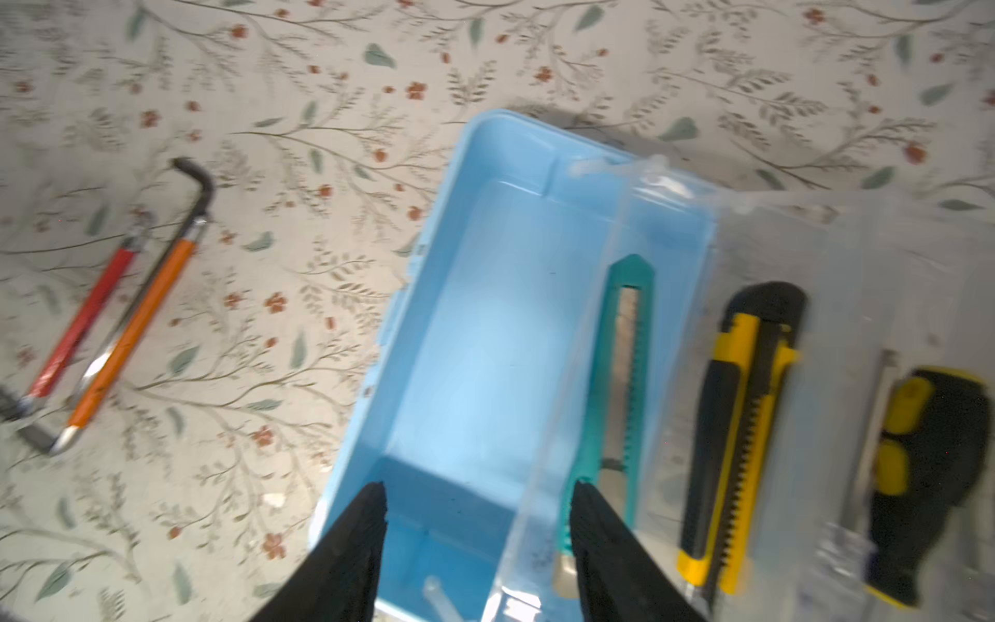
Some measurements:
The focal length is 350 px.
Prompt: Zoomed in at the top of this image and scrolling down, which of the teal utility knife at (606, 463) or the yellow-and-black utility knife at (754, 355) comes into view first? Return JSON.
Response: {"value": "the yellow-and-black utility knife"}

Prompt: Would nudging the yellow-and-black utility knife at (754, 355) a little to the right in the camera's view make the gap between the yellow-and-black utility knife at (754, 355) and the gripper larger or smaller? Return JSON.
Response: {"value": "larger"}

